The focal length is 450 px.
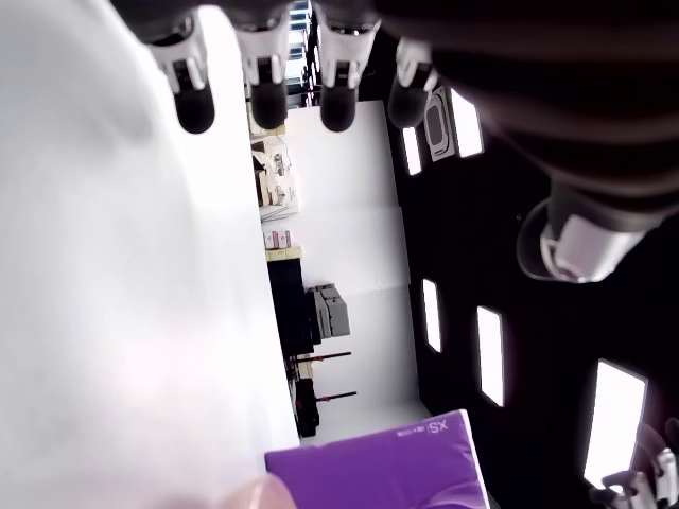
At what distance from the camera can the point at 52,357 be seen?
6.5 centimetres

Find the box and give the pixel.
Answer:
(370, 471)

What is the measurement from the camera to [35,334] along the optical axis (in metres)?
0.061

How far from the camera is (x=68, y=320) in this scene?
0.241 feet

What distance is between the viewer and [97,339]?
0.084 metres

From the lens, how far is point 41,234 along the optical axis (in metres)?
0.067

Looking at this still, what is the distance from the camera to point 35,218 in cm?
6.5

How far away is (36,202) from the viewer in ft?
0.216
